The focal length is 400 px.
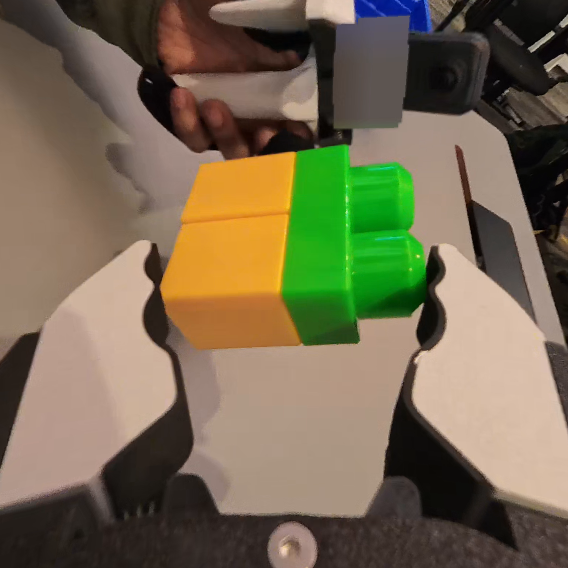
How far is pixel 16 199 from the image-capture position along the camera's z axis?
0.27 metres

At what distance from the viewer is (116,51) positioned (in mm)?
371

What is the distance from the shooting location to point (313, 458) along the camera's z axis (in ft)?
1.00

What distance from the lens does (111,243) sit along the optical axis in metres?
0.29

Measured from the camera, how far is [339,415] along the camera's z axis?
1.091ft

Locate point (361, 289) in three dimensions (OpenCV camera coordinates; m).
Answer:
(0.022, 0.002, 0.114)

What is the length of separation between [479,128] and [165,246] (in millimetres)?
702

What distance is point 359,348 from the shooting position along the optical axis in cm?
37.3

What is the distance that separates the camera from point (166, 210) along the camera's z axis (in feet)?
1.08

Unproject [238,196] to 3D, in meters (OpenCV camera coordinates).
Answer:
(-0.014, -0.028, 0.131)

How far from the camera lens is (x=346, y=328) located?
11.9 centimetres

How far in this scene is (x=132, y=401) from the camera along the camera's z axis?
0.241ft

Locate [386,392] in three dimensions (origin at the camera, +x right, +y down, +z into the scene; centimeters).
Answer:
(9.4, 9.8, 36.7)
